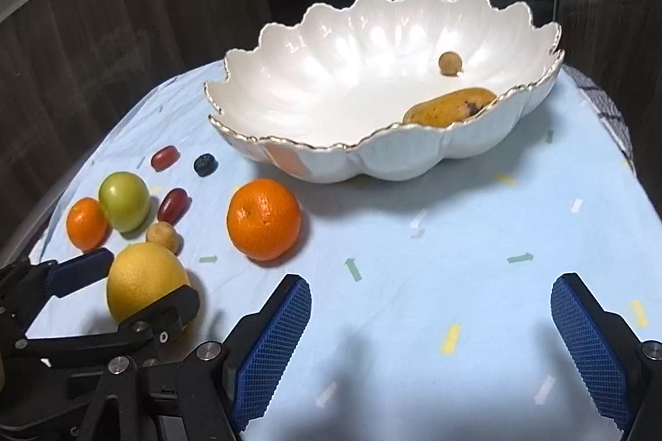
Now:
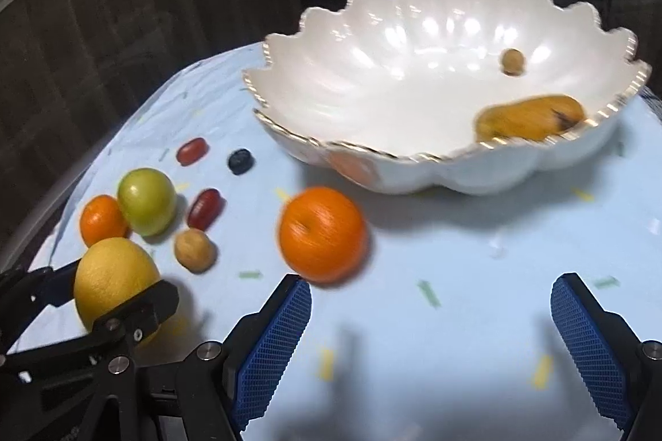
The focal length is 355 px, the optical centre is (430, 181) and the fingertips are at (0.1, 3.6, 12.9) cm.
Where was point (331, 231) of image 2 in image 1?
[268, 215]
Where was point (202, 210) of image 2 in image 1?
[170, 207]
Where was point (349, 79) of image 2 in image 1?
[303, 88]
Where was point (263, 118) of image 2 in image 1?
[214, 122]
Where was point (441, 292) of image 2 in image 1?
[364, 269]
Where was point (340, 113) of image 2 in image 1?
[292, 119]
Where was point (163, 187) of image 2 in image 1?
[139, 188]
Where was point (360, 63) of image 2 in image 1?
[314, 73]
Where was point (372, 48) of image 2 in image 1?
[324, 58]
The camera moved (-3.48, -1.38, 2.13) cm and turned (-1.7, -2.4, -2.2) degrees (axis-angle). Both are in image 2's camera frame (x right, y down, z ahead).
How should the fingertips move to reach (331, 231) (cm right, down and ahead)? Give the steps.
In image 1: (268, 215)
Lens distortion: too large to triangulate
Depth ≈ 15.9 cm
Right of the camera ≈ -4.6 cm
Down from the camera ≈ 2.3 cm
Offset = (right, down, depth) - fingertips = (-4.6, 2.3, 15.9) - (0.1, 3.6, 12.9) = (-4.7, -1.3, 3.0) cm
Would closing now pinch that exact spot? no
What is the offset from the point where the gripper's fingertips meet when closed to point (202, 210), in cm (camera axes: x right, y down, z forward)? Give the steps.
In image 1: (170, 207)
Lens distortion: large, but it has little effect on this depth
Without the rotation = (170, 207) rotated by (1.7, 2.4, 2.2) degrees = (192, 186)
Disparity in y = 186 - 210 = -24 px
Pixels from centre = 186 - 181 = 5 px
Depth = (focal length × move down - pixels from centre × move ahead) / disparity = (355 × (-1.38) - 5 × 2.13) / (-24) = (-489.9 - 10.65) / (-24) = -500.55 / (-24) = 20.9 cm
Right of the camera ≈ -15.9 cm
Down from the camera ≈ 2.0 cm
Offset = (right, down, depth) - fingertips = (-15.9, 2.0, 20.9) - (0.1, 3.6, 12.9) = (-16.0, -1.6, 8.0) cm
Would closing now pinch that exact spot? no
